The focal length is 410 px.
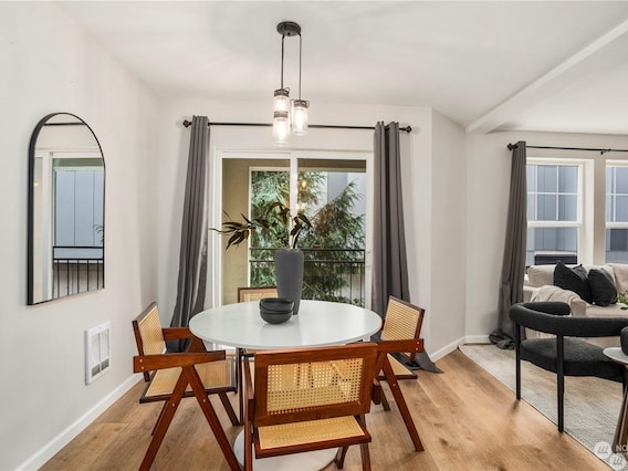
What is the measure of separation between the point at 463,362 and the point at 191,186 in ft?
9.75

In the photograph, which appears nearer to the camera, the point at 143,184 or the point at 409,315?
the point at 409,315

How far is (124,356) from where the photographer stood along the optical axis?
3.07m

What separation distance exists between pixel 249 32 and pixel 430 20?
3.53 ft

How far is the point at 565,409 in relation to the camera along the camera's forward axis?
2.70 meters

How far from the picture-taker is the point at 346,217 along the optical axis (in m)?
3.98

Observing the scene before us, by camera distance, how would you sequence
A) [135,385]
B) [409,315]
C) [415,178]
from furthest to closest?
[415,178]
[135,385]
[409,315]

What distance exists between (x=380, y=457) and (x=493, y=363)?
6.70 ft

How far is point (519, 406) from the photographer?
9.14 ft

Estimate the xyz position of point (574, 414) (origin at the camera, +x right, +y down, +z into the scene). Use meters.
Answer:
(1.71, 1.17, 2.63)

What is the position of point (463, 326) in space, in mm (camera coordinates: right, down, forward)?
(1651, 1004, 4452)

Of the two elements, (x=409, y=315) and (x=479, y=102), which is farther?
(x=479, y=102)

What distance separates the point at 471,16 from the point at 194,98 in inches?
98.4

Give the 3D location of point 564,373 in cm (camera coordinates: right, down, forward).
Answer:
(148, 81, 237)

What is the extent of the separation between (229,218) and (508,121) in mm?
2873

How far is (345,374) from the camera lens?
5.18 feet

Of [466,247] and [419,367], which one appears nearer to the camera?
[419,367]

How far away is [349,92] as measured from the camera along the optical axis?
3537 mm

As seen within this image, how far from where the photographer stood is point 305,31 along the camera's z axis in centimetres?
247

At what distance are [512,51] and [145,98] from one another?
2.82 m

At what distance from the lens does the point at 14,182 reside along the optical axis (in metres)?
1.97

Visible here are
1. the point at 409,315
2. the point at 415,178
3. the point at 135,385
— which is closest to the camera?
the point at 409,315

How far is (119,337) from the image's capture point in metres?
3.00
